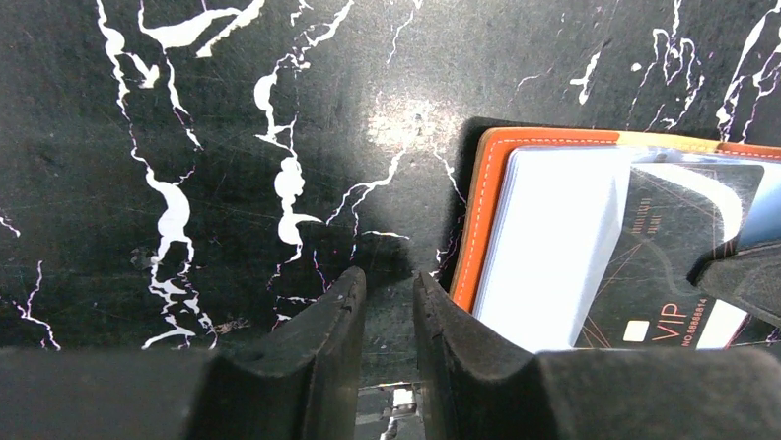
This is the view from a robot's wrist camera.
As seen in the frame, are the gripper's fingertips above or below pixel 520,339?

above

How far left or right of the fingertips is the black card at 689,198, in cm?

right by 11.1

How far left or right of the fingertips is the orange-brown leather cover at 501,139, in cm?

right by 3.7

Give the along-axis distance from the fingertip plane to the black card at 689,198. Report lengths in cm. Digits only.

2.5

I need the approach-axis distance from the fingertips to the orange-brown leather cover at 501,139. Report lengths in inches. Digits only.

1.1

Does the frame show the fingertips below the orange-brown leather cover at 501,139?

yes

